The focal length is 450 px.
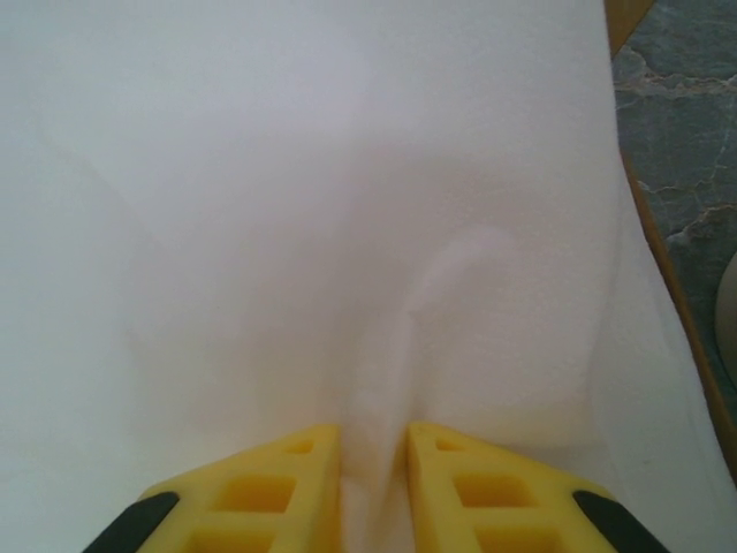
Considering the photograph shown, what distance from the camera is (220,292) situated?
0.109 meters

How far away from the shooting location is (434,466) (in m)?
0.071

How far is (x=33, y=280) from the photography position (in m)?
0.111

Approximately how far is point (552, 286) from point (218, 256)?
78 mm

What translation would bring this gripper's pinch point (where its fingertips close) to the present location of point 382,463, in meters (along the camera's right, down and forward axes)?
(0.002, 0.005, 0.002)

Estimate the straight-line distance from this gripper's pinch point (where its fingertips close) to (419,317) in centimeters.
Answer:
2.8

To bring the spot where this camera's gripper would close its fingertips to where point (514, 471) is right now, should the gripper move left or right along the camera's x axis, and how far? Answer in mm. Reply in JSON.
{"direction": "right", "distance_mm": 22}

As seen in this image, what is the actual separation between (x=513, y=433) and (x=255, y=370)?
0.060 metres

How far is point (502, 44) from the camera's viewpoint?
10.3 cm

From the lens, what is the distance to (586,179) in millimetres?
99

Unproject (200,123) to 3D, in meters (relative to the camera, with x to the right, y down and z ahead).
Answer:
(-0.043, -0.037, 0.112)

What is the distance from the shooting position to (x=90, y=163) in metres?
0.114

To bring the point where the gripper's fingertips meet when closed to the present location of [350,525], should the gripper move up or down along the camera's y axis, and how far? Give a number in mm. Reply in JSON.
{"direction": "down", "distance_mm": 18}

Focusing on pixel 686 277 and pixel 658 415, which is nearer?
pixel 658 415

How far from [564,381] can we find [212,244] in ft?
0.282

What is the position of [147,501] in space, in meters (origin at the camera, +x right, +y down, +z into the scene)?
(-0.031, 0.032, 0.062)

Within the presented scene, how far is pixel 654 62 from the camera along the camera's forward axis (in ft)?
0.390

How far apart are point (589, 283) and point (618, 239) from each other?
0.012 meters

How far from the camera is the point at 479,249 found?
10.2cm

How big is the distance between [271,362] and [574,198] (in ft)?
0.257

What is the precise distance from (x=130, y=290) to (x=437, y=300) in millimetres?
75

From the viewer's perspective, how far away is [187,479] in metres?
0.067

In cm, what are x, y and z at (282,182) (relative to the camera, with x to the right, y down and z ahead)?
(-2.2, -2.2, 10.9)
